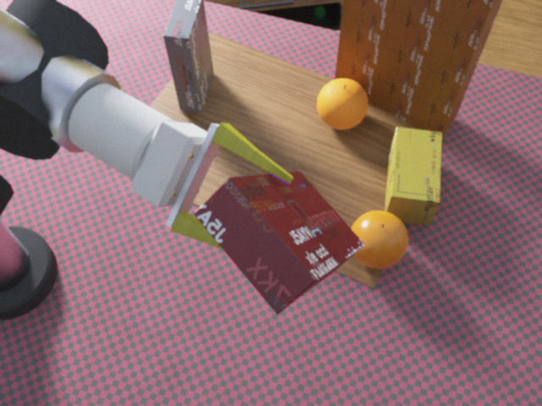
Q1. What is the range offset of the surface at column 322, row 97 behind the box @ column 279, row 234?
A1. 21.4 inches.

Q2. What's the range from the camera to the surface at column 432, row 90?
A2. 35.1 inches.

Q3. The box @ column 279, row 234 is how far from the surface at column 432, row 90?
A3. 23.0 inches.

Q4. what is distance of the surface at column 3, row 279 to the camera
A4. 30.9 inches.

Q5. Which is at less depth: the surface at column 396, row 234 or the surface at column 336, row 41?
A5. The surface at column 396, row 234.

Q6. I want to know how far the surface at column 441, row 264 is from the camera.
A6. 33.7 inches.

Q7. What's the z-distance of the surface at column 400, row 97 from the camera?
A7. 37.2 inches.

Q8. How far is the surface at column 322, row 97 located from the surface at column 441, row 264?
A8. 12.1 inches.

